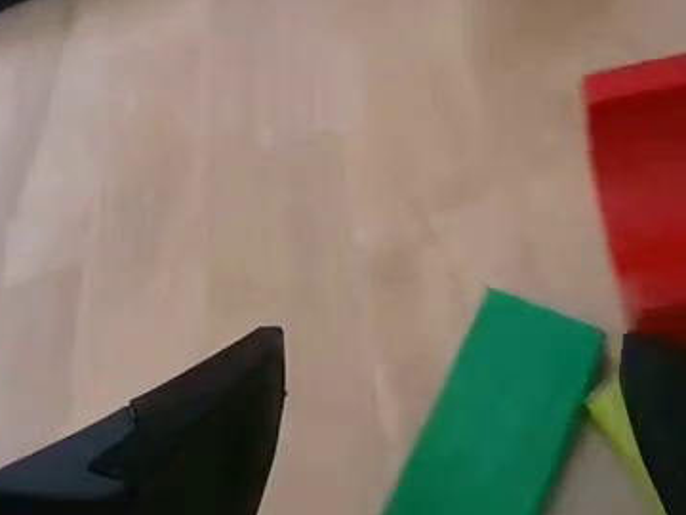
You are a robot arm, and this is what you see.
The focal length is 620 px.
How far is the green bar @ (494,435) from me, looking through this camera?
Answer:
The green bar @ (494,435) sits about 0.128 m away.
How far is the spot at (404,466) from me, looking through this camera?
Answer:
The spot at (404,466) sits about 0.144 m away.
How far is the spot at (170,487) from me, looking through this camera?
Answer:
The spot at (170,487) sits about 0.064 m away.
